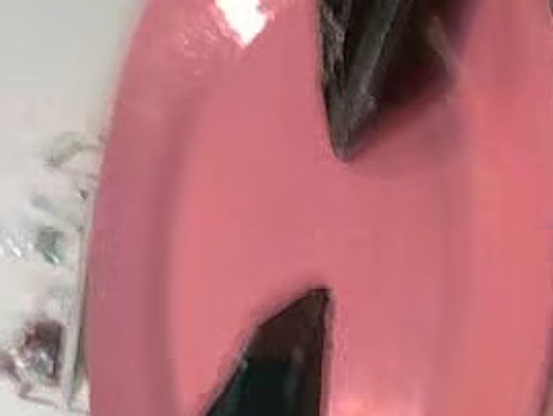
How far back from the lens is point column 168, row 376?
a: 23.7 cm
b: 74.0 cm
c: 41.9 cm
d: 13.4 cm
a
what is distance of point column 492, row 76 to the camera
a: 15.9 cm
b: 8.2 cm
a
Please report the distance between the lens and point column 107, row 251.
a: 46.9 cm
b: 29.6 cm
b
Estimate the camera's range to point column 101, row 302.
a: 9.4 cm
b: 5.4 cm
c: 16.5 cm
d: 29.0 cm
d
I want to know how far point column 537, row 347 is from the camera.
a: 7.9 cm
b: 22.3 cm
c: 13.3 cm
c
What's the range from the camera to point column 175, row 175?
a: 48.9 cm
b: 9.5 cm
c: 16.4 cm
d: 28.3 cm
d
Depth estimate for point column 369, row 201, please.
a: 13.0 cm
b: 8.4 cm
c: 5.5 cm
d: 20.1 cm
d
